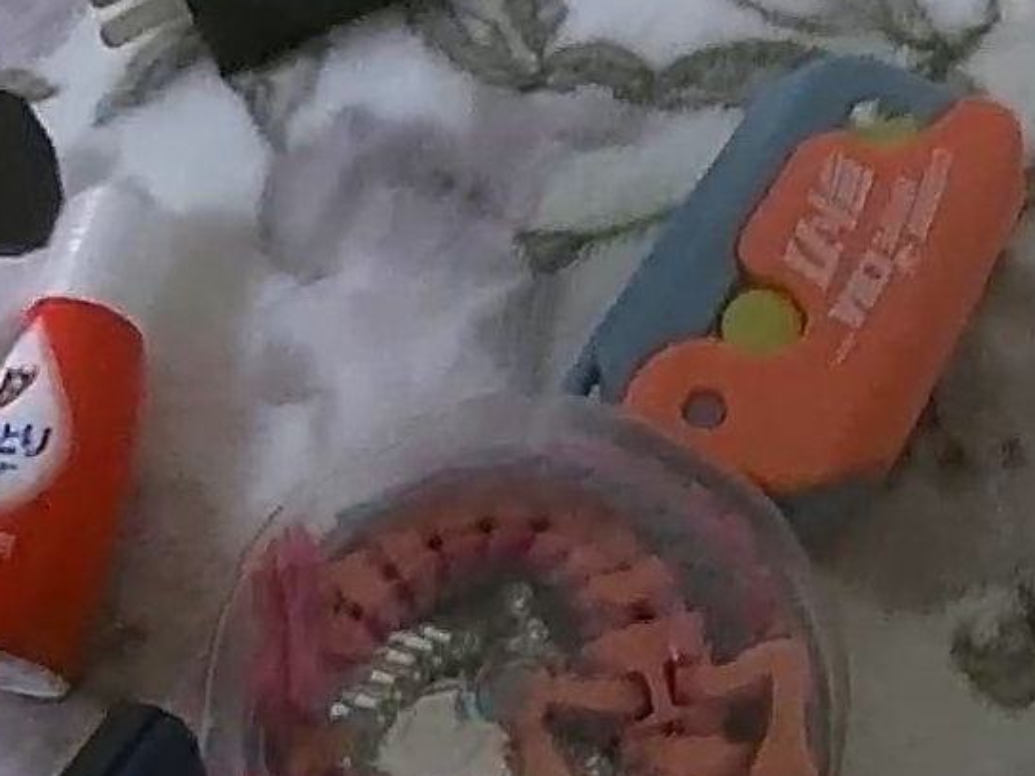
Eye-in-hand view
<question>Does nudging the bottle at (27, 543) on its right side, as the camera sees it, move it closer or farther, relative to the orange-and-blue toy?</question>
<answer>farther</answer>
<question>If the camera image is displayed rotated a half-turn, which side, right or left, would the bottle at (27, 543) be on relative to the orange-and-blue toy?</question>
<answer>right</answer>
